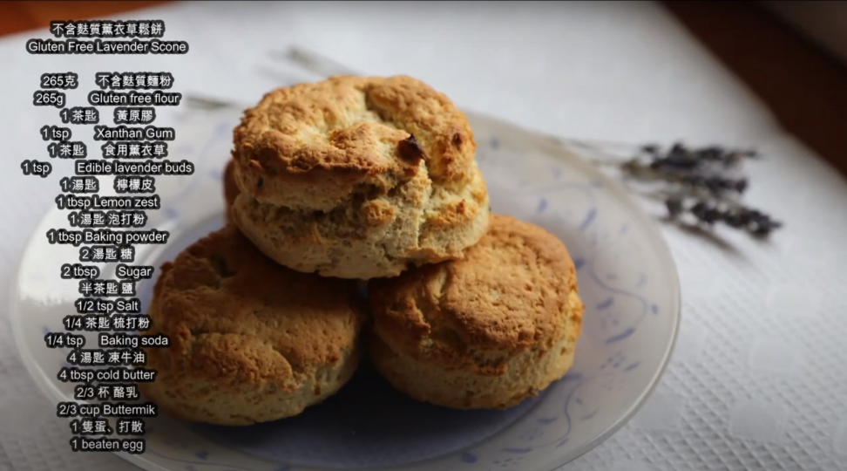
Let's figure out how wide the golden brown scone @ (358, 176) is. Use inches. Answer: around 2.6 inches
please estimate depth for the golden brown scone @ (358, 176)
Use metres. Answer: around 0.303 metres
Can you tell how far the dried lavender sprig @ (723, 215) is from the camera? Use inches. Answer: around 16.6 inches
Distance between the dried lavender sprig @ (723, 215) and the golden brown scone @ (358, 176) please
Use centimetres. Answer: around 17.2 centimetres
